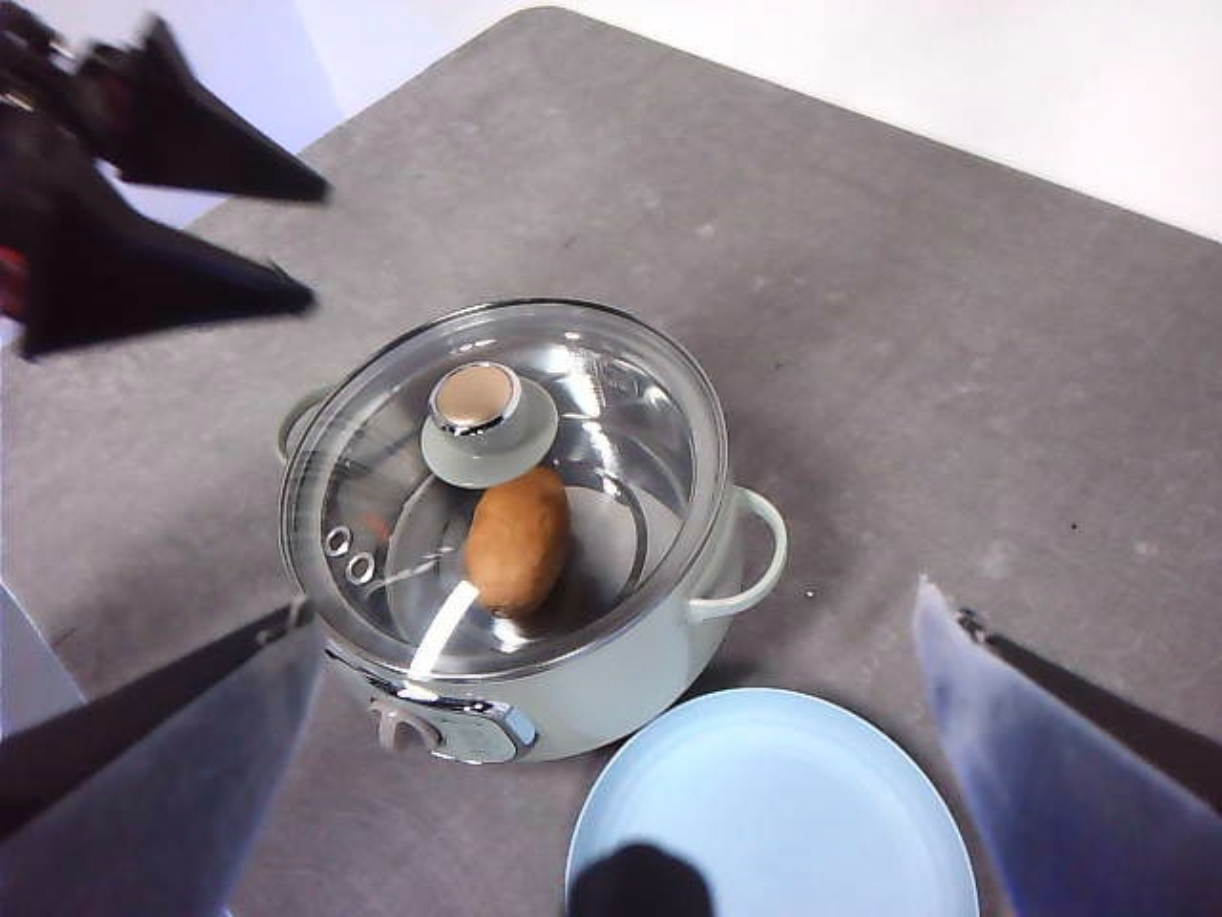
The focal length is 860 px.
the lid at pixel <379, 497> width estimate: 23.3 centimetres.
depth to the plate: 46.3 centimetres.
line length the plate at pixel <795, 807> to the potato at pixel <516, 553>: 20.2 centimetres.
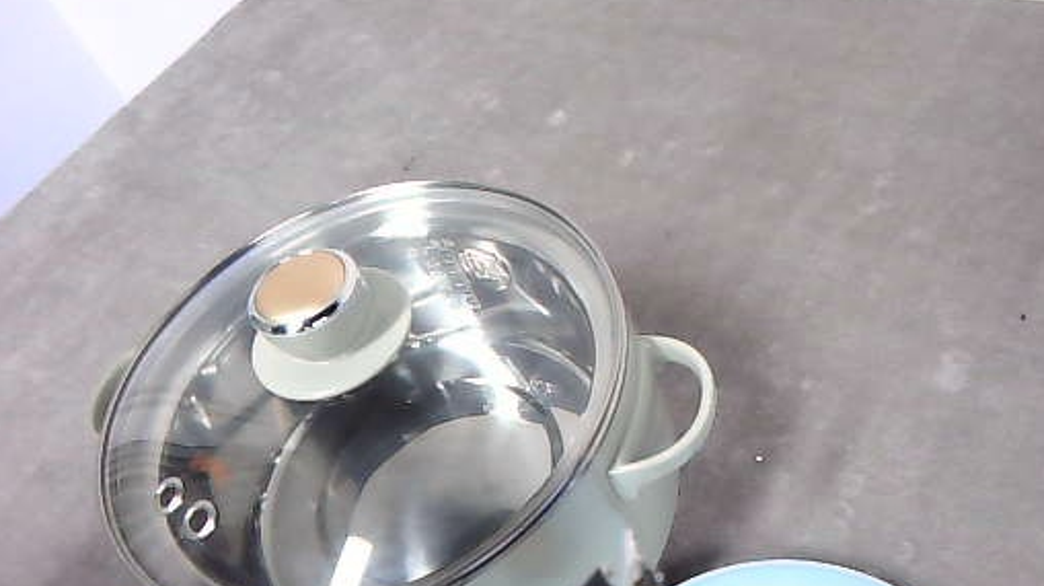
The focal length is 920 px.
depth to the lid at pixel <331, 332>: 35.5 centimetres.
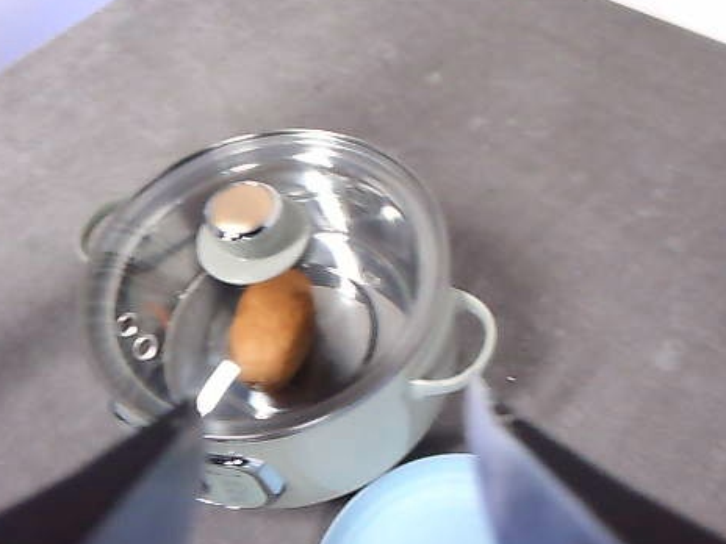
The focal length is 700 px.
depth to the potato: 46.2 centimetres.
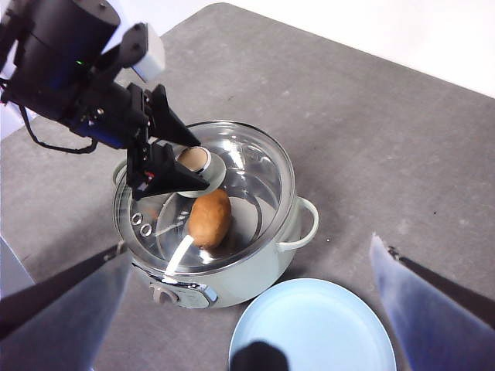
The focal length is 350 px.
depth to the plate: 46.2 centimetres.
